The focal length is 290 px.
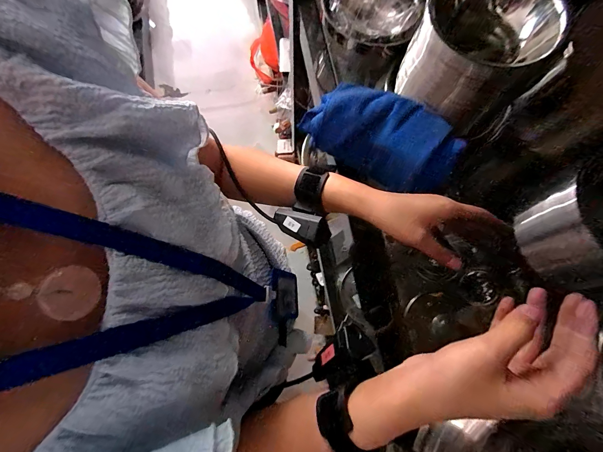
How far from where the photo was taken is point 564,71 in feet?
1.24

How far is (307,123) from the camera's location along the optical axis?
0.40 m

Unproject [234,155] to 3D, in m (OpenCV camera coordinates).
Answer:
(-0.087, -0.092, 0.380)

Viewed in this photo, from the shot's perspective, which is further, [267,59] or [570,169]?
[267,59]

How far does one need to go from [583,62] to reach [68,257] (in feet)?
1.84

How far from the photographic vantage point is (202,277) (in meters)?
0.23

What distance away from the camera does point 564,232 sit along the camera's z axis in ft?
1.10

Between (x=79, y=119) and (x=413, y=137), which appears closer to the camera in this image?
(x=79, y=119)

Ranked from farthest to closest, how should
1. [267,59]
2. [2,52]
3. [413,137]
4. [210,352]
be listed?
[267,59] → [413,137] → [210,352] → [2,52]

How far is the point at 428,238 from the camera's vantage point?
30.1cm

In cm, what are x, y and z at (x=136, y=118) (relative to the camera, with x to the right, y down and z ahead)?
(-10.3, -6.7, 18.3)

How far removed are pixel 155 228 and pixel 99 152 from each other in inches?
2.21

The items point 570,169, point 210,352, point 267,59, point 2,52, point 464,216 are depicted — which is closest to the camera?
point 2,52

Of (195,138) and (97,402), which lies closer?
(97,402)

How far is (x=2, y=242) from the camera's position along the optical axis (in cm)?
14.0

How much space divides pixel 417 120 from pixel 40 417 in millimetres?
392

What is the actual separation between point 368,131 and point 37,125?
1.025 ft

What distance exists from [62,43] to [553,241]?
0.48 metres

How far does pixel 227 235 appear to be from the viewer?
0.823 ft

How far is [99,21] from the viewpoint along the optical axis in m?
0.20

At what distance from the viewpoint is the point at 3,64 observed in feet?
0.49

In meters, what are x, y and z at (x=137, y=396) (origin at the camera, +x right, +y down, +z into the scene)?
(-0.092, 0.095, 0.164)

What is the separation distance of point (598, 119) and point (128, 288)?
0.57 metres
